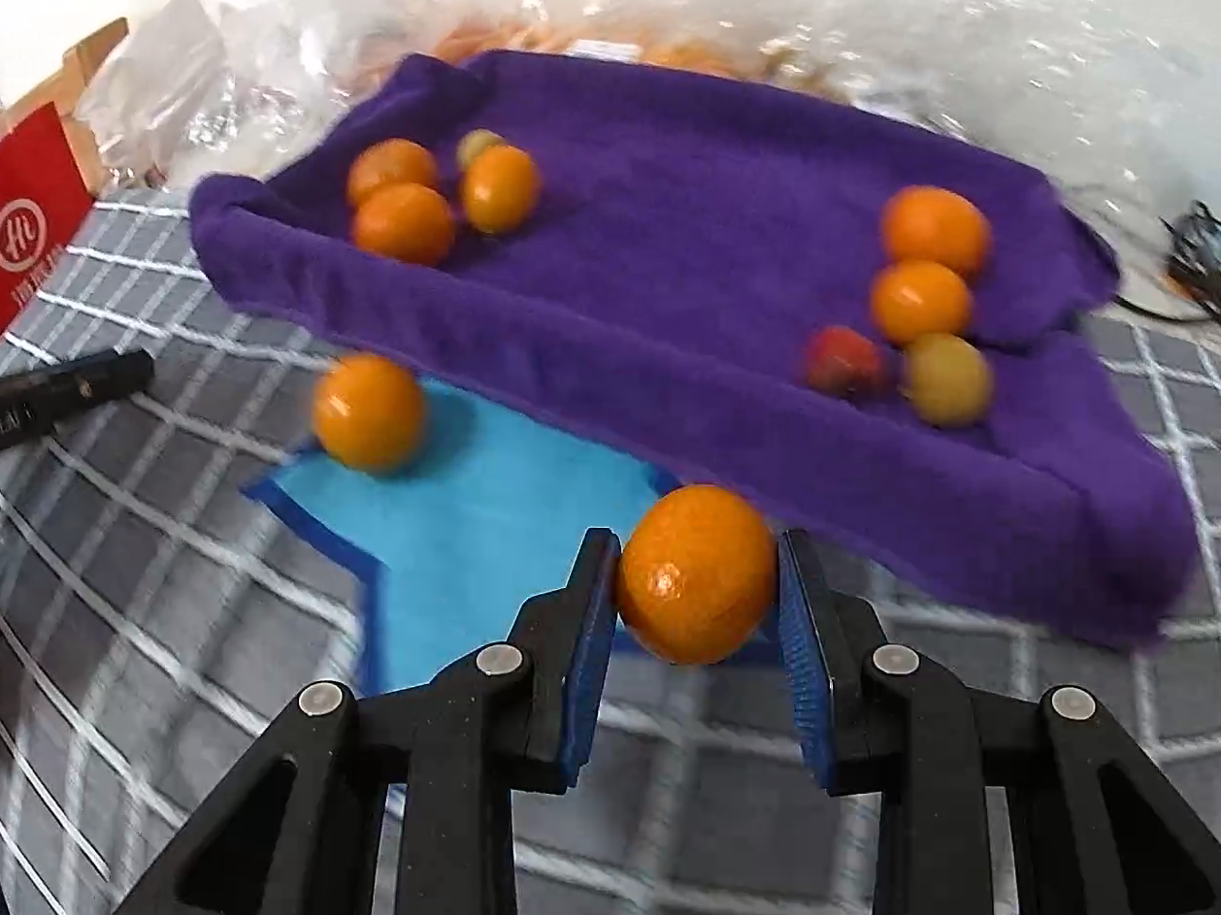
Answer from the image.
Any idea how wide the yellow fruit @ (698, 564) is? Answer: About 2.9 centimetres.
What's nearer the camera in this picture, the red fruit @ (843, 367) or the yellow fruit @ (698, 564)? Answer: The yellow fruit.
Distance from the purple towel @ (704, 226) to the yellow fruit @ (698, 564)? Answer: About 16.9 centimetres.
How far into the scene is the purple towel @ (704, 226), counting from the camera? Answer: About 24.0 centimetres.
